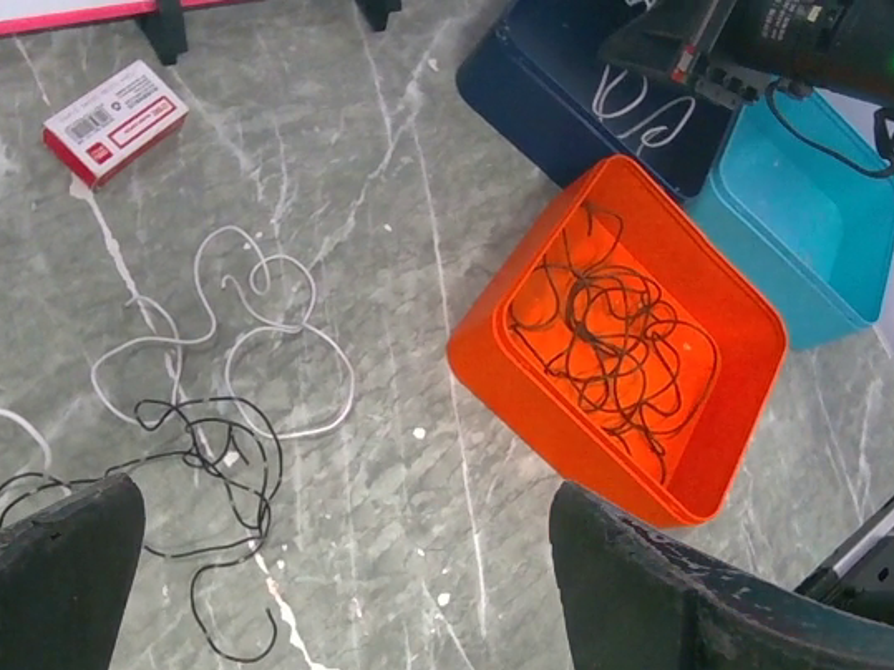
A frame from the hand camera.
1. is the dark blue bin at (538, 83) down or up from the orange tray at (616, 281) in the photo? one word answer
Format: JSON
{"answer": "up"}
2. Tell me: which way should the gripper move sideways to line up with the orange tray at (616, 281), left or right? Format: JSON
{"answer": "right"}
3. Which way do you shift the gripper sideways to widen the gap between it and the dark blue bin at (538, 83)? Format: JSON
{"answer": "left"}
